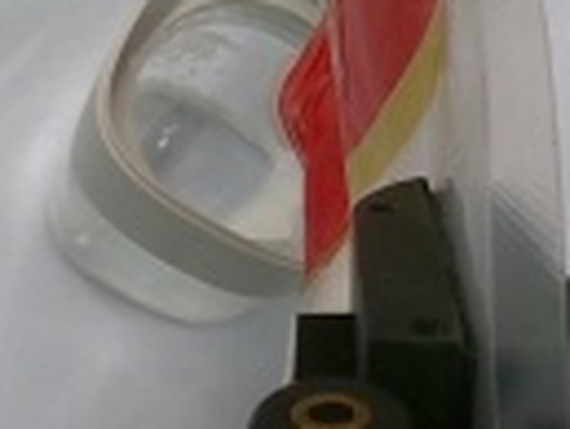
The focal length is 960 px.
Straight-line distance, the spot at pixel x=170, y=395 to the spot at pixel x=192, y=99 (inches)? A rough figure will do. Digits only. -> 4
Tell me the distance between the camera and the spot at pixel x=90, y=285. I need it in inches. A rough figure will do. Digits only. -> 12
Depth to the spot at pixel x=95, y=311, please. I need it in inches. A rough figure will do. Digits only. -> 12
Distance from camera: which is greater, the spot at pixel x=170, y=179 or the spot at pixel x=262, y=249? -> spot at pixel x=170, y=179
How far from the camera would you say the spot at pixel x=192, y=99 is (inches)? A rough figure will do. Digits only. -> 13
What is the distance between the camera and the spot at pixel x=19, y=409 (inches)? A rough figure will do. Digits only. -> 11
